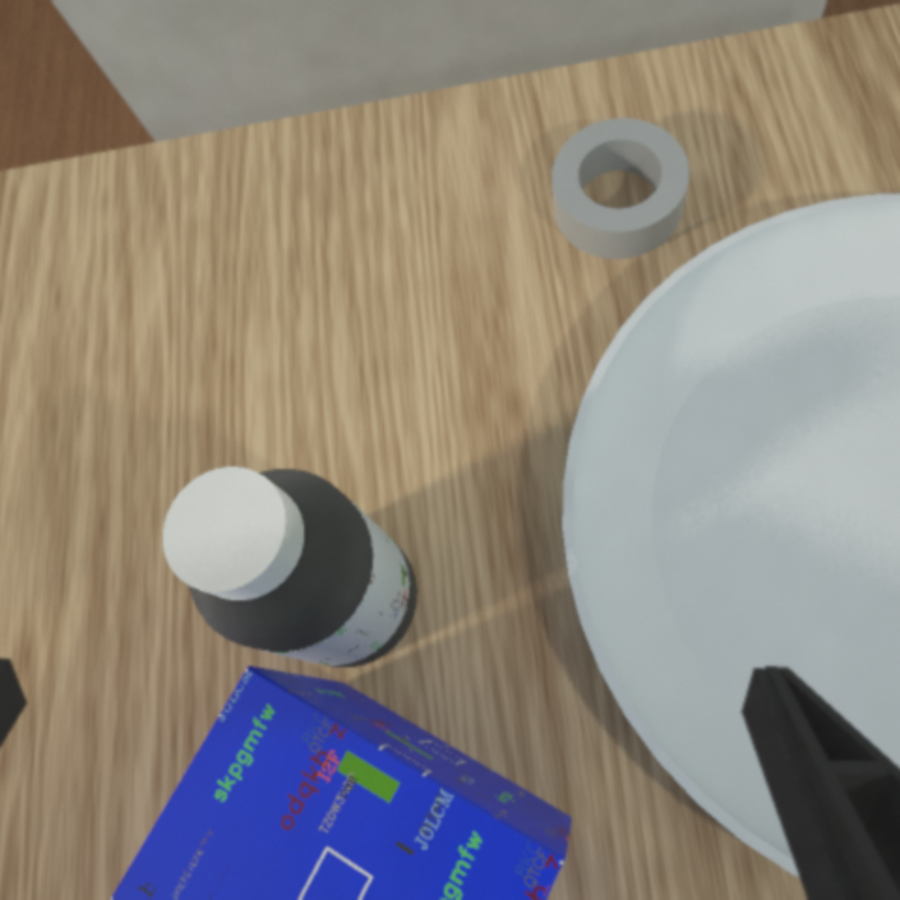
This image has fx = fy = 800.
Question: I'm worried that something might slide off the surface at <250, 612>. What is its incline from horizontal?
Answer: 61 degrees

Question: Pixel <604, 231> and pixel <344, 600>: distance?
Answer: 174 mm

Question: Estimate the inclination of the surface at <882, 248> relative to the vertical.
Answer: 60 degrees

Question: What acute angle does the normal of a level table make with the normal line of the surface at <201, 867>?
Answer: 0 degrees

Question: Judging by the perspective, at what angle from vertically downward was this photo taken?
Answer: 21 degrees

